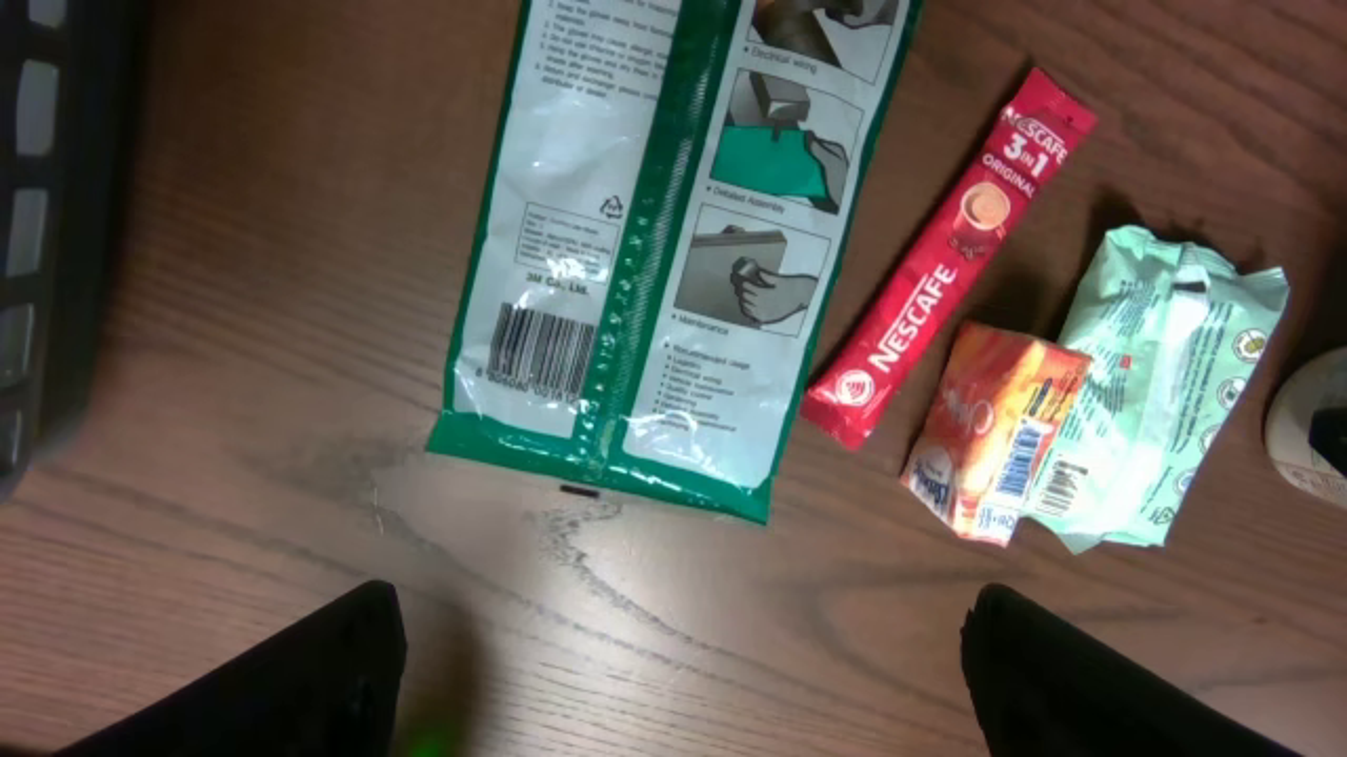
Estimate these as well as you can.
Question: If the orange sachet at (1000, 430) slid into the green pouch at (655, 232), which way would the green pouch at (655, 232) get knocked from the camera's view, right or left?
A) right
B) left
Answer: B

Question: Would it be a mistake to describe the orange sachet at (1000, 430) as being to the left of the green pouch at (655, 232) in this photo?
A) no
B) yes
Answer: B

